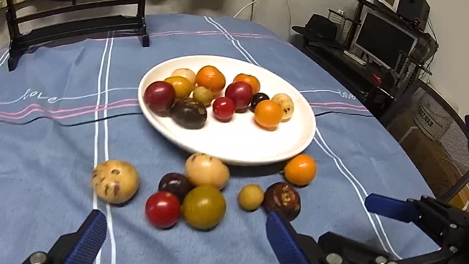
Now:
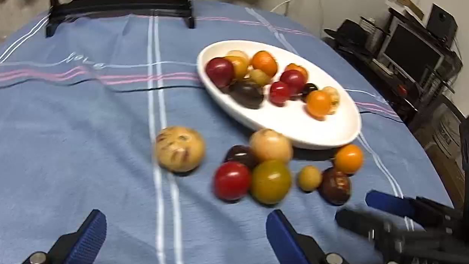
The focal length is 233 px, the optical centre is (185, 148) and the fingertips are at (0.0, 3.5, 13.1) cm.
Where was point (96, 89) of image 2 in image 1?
[46, 126]
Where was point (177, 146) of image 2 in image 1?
[109, 180]
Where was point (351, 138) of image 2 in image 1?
[303, 147]
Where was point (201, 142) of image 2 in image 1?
[132, 174]
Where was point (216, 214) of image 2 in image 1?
[150, 242]
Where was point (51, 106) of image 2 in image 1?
[8, 147]
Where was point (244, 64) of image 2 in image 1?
[188, 82]
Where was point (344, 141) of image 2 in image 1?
[294, 152]
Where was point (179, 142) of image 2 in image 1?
[111, 177]
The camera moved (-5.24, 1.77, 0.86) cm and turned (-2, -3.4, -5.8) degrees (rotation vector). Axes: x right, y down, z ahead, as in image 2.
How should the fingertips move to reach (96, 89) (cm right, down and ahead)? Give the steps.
Match in image 1: (46, 126)
Lens distortion: too large to triangulate
Depth by eye ≈ 26.7 cm
Right of the camera ≈ -11.0 cm
Down from the camera ≈ -7.3 cm
From the fingertips = (right, down, depth) − fingertips = (-11.0, -7.3, 26.7) − (0.0, 3.5, 13.1) = (-11.0, -10.8, 13.6) cm
Between the fingers? no
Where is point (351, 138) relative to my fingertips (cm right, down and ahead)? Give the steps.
Match in image 1: (303, 147)
Lens distortion: too large to triangulate
Depth by eye ≈ 22.9 cm
Right of the camera ≈ 20.2 cm
Down from the camera ≈ -1.3 cm
From the fingertips = (right, down, depth) − fingertips = (20.2, -1.3, 22.9) − (0.0, 3.5, 13.1) = (20.2, -4.8, 9.8) cm
Between the fingers? no
